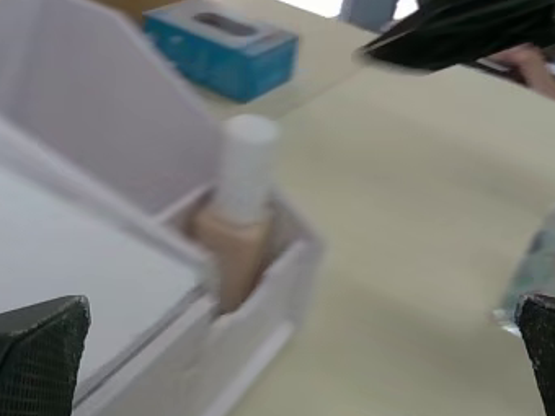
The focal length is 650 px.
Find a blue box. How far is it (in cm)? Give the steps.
Position in the image: (216, 41)
Edge pixels: (144, 23), (292, 77)
Size in the image = √((292 - 144)² + (77 - 23)²) = 158 px
Actual size ≈ 14.3 cm
Distance from the camera = focal length · actual size / size in the image = 650 · 14.3 / 158 = 58.8 cm
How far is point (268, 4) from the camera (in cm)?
79.0
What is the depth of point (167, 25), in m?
0.56
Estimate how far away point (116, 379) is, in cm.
17.5
